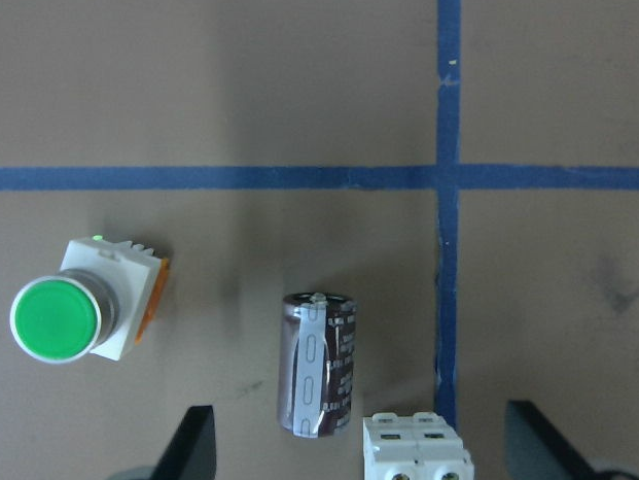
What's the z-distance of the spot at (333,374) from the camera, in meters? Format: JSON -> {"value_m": 0.180}
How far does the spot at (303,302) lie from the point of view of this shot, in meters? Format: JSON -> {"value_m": 0.182}
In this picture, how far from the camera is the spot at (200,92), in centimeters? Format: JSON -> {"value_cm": 20.0}
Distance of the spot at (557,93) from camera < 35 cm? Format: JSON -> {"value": true}
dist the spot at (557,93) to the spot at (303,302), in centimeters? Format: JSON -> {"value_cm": 14.1}
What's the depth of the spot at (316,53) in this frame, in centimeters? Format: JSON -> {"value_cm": 20.0}
